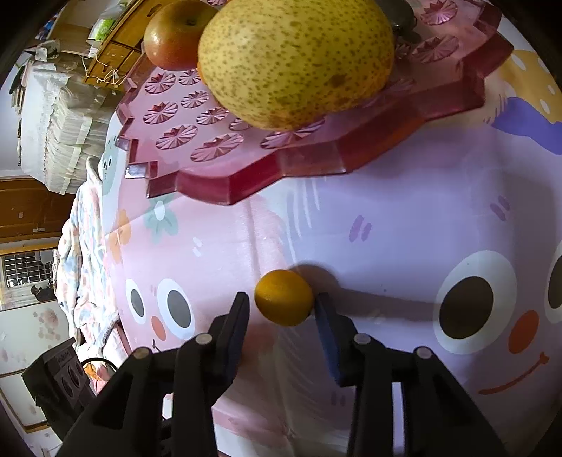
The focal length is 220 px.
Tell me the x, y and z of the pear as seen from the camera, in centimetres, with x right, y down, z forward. [0.3, -4.6, 4.0]
